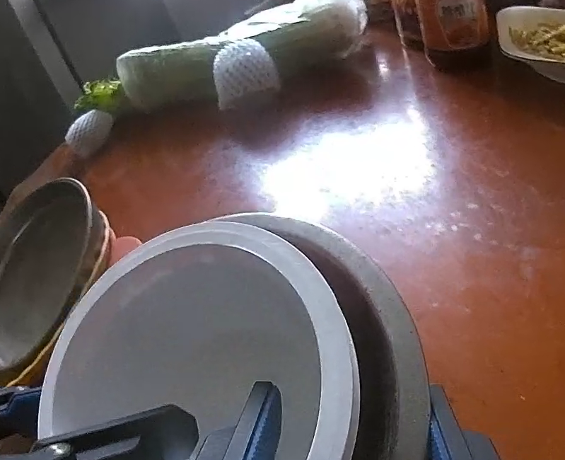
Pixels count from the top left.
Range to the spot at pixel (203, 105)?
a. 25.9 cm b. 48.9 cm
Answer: b
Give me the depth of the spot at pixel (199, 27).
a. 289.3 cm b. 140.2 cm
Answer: b
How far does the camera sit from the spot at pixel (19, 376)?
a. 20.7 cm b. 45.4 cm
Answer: a
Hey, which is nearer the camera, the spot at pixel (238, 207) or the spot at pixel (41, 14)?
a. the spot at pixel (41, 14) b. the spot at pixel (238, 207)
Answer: b
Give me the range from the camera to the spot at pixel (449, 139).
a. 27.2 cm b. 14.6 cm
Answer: a
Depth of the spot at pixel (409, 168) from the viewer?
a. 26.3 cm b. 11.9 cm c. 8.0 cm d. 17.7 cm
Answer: a
